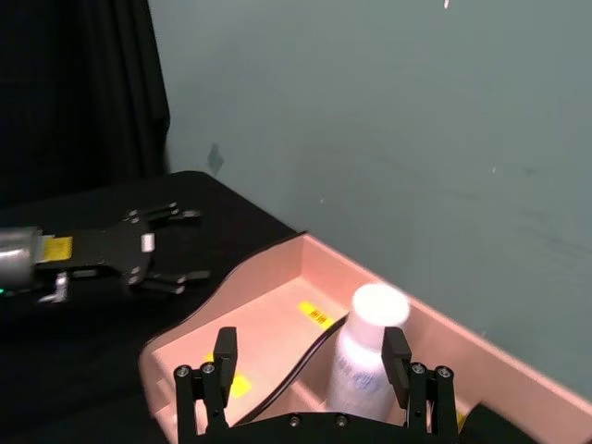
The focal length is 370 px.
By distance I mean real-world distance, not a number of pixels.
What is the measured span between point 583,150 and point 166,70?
85.3 centimetres

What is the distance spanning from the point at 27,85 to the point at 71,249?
664 millimetres

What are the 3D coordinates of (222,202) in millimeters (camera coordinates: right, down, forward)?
(-145, -41, 741)

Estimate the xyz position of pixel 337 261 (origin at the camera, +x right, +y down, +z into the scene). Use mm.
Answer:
(42, 38, 356)

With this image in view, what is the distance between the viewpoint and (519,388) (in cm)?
25.1

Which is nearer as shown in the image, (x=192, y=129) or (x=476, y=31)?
(x=476, y=31)

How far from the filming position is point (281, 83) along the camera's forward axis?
588 mm

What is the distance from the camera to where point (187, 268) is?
1.787ft

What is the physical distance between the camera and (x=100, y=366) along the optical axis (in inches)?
15.12

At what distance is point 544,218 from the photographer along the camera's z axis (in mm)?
357

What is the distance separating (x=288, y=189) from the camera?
0.66m

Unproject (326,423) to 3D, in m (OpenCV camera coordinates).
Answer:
(0.009, 0.057, 0.102)

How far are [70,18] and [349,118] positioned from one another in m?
0.70

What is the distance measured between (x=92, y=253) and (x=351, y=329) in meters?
0.25

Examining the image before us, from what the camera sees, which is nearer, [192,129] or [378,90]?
[378,90]

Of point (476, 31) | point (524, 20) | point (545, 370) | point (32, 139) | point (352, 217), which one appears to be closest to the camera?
point (524, 20)

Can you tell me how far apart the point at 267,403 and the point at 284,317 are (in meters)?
0.10

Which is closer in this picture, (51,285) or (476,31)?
(51,285)

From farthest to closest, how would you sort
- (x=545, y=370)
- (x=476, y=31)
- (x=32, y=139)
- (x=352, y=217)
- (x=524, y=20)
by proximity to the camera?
(x=32, y=139) → (x=352, y=217) → (x=545, y=370) → (x=476, y=31) → (x=524, y=20)

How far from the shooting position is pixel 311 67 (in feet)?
1.74

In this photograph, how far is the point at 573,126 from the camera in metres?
0.32

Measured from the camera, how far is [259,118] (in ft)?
2.16

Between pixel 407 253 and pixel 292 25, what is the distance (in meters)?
0.37
